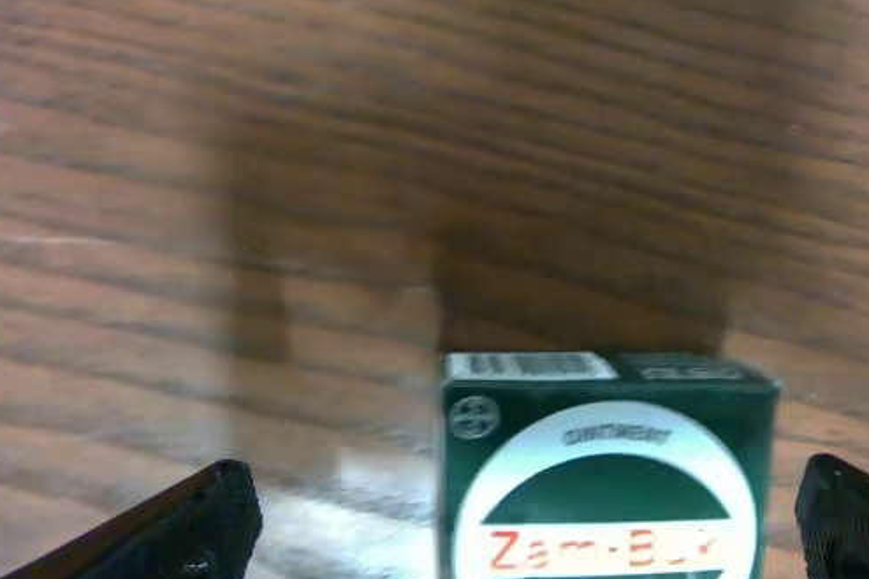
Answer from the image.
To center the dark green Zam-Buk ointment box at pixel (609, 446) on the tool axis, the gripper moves 1.8 cm right and 0.0 cm up.
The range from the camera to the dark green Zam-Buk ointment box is 10.4 cm.
